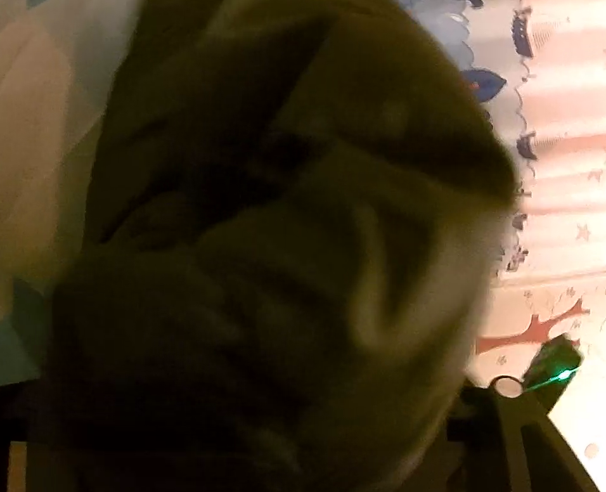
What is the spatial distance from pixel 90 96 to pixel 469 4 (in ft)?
4.08

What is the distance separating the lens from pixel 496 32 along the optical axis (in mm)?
1030

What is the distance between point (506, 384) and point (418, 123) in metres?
0.07

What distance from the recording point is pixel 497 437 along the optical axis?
0.07 m

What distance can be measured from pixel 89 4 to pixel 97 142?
0.168 ft

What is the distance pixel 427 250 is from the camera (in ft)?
0.24

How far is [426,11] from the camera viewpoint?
40.29 inches

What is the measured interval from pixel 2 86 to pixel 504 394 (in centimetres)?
15.7

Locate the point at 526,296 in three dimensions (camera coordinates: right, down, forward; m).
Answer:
(1.284, 0.326, 1.980)

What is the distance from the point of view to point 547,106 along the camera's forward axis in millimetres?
1195

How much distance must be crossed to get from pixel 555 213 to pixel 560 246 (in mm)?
266

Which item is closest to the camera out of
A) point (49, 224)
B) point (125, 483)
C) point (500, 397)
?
point (125, 483)

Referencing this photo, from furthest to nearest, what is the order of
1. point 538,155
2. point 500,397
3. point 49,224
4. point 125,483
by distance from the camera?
point 538,155 > point 49,224 > point 500,397 > point 125,483

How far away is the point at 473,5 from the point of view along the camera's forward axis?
96.8cm

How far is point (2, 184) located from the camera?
90mm

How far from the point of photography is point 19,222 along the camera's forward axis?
0.10 meters

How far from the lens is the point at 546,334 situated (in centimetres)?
181.3

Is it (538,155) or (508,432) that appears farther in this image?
(538,155)

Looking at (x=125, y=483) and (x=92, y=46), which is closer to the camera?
(x=125, y=483)

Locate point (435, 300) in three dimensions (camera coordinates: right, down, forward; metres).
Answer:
(0.027, 0.011, 0.075)

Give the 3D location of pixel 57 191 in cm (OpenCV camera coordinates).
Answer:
(-7.8, -1.6, 10.8)

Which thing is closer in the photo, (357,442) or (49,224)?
(357,442)

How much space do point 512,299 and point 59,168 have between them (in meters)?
2.32
